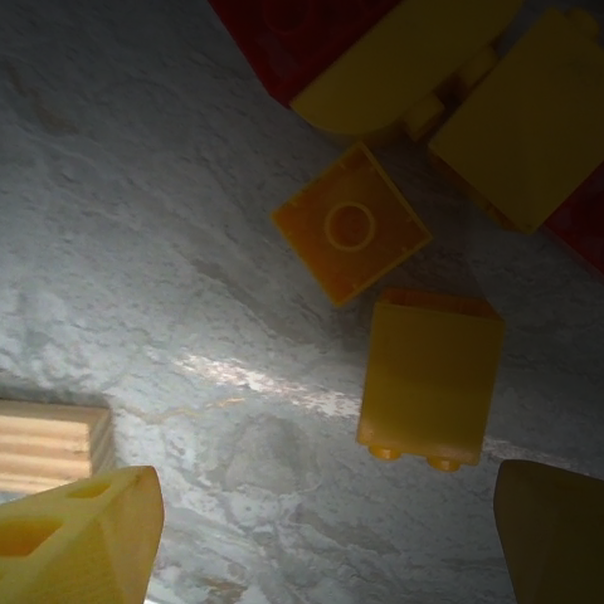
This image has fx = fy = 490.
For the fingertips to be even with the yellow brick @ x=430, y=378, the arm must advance 0.033 m.
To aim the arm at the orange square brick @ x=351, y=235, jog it 0.007 m right and 0.031 m up.
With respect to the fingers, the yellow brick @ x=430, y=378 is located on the right.
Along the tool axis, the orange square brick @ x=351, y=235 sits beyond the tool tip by 0.059 m.
